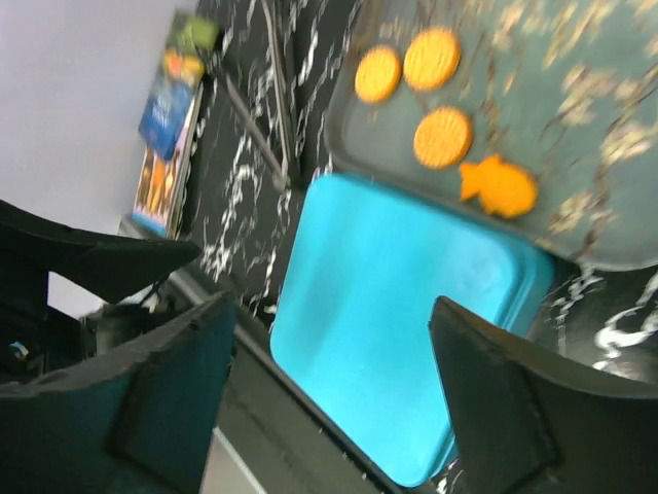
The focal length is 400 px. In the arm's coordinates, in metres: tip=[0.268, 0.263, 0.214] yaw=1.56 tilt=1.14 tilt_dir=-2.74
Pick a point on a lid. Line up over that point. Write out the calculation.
Lid: at (377, 252)
Spot straight below the gripper: (504, 298)
Gap right in the image ≈ -0.066 m
Gap up in the image ≈ 0.034 m
Image right, in the arm's axes = (cos(yaw), sin(yaw)) = (cos(1.56), sin(1.56)) = (0.011, 1.000)
Image up, in the arm's axes = (-sin(yaw), cos(yaw)) = (-1.000, 0.011)
Move = gap right × image right + gap up × image up = -0.066 × (0.011, 1.000) + 0.034 × (-1.000, 0.011) = (-0.035, -0.066) m
Target = tip + move = (0.268, 0.263) + (-0.035, -0.066) = (0.233, 0.197) m
Distance to move = √((-0.035)² + (-0.066)²) = 0.075 m
Already lined up (within 0.02 m)? 0.075 ≥ 0.02, so no
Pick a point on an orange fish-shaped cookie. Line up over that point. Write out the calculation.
Orange fish-shaped cookie: at (506, 189)
Spot straight below the gripper: (504, 298)
Gap right in the image ≈ 0.012 m
Gap up in the image ≈ 0.076 m
Image right, in the arm's axes = (cos(yaw), sin(yaw)) = (cos(1.56), sin(1.56)) = (0.011, 1.000)
Image up, in the arm's axes = (-sin(yaw), cos(yaw)) = (-1.000, 0.011)
Move = gap right × image right + gap up × image up = 0.012 × (0.011, 1.000) + 0.076 × (-1.000, 0.011) = (-0.076, 0.013) m
Target = tip + move = (0.268, 0.263) + (-0.076, 0.013) = (0.192, 0.276) m
Distance to move = √((-0.076)² + 0.013²) = 0.077 m
Already lined up (within 0.02 m)? 0.077 ≥ 0.02, so no
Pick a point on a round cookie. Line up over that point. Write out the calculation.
Round cookie: at (377, 77)
Spot straight below the gripper: (504, 298)
Gap right in the image ≈ -0.094 m
Gap up in the image ≈ 0.200 m
Image right, in the arm's axes = (cos(yaw), sin(yaw)) = (cos(1.56), sin(1.56)) = (0.011, 1.000)
Image up, in the arm's axes = (-sin(yaw), cos(yaw)) = (-1.000, 0.011)
Move = gap right × image right + gap up × image up = -0.094 × (0.011, 1.000) + 0.200 × (-1.000, 0.011) = (-0.201, -0.092) m
Target = tip + move = (0.268, 0.263) + (-0.201, -0.092) = (0.067, 0.171) m
Distance to move = √((-0.201)² + (-0.092)²) = 0.221 m
Already lined up (within 0.02 m)? 0.221 ≥ 0.02, so no
